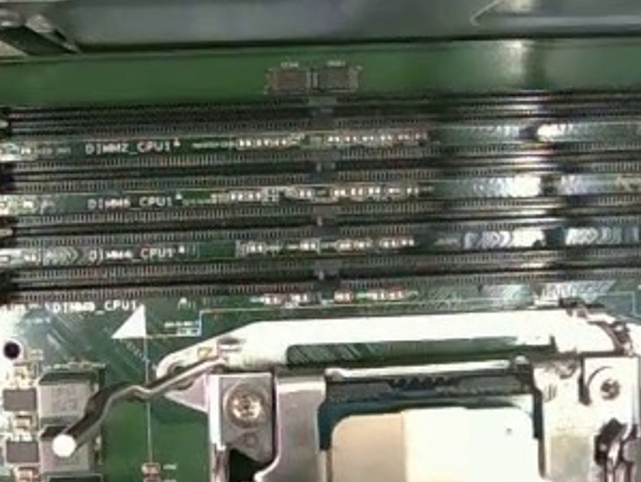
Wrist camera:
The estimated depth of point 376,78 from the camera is 17 cm.
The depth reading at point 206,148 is 16 cm.
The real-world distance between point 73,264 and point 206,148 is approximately 3 cm.
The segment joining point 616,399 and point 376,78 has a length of 8 cm.
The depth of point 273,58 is 16 cm.
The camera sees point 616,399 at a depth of 17 cm.
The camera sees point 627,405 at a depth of 17 cm.
